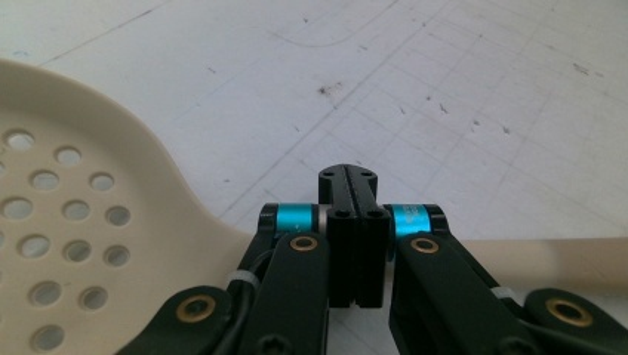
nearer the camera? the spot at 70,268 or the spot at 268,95 spot at 70,268
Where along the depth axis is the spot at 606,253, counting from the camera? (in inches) 3.6
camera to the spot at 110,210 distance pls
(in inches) 3.8
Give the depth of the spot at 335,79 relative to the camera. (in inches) 6.4
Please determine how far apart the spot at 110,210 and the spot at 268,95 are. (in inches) 3.4
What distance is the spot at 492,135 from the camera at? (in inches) 5.9
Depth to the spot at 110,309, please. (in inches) 3.2
